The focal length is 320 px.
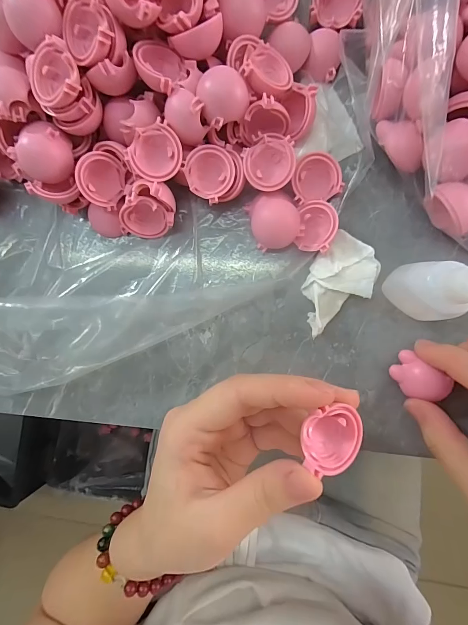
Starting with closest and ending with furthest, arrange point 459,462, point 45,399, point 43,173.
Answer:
point 459,462
point 43,173
point 45,399

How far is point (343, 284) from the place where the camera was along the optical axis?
18.8 centimetres

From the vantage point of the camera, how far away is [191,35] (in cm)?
16.6

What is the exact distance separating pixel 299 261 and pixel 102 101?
0.496 ft

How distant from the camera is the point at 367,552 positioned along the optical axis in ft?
1.048

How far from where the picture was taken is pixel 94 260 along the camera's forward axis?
8.51 inches

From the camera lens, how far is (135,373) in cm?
21.1

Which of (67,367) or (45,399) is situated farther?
(45,399)

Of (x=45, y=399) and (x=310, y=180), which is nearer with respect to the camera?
(x=310, y=180)

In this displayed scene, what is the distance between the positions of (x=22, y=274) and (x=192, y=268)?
11.7cm

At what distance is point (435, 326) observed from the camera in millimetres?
191

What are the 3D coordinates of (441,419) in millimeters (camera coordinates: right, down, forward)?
(113, 58, 172)

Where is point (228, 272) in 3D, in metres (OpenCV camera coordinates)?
(-0.003, -0.026, 0.206)

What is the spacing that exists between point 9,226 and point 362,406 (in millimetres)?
268

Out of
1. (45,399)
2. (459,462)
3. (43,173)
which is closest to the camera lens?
(459,462)

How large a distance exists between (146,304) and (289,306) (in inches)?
3.67

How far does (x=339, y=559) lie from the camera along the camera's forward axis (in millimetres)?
305

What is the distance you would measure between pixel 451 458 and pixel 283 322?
11.4 cm

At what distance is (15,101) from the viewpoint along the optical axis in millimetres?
172

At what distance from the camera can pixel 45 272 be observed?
0.690 ft

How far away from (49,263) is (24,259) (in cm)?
2.1

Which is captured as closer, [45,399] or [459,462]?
[459,462]

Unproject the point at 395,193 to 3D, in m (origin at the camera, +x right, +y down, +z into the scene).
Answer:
(0.102, -0.074, 0.198)
